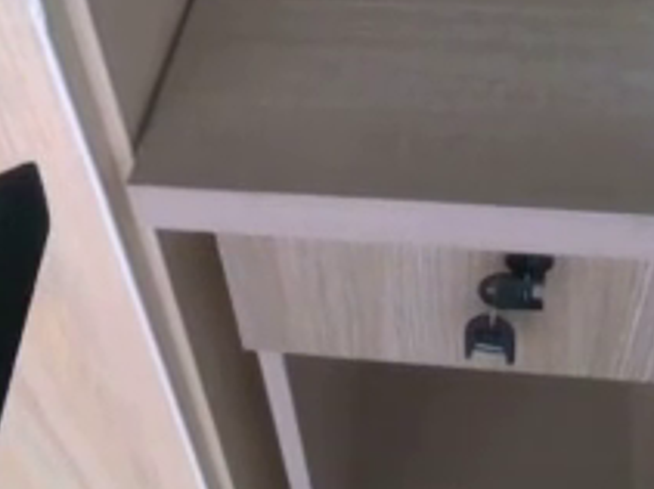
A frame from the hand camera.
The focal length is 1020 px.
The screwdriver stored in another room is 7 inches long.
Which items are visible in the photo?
A shelf, a drawer with a lock and keys, a pale wooden panel and a black object at the left edge are visible.
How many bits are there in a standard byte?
Eight bits
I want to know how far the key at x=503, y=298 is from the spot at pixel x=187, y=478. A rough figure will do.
27 cm
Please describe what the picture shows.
The picture shows a close view of wood-effect furniture, with a shelf above a narrow drawer that has dark-headed keys hanging at its front.
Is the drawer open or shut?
It is shut.
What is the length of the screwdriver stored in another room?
7 inches
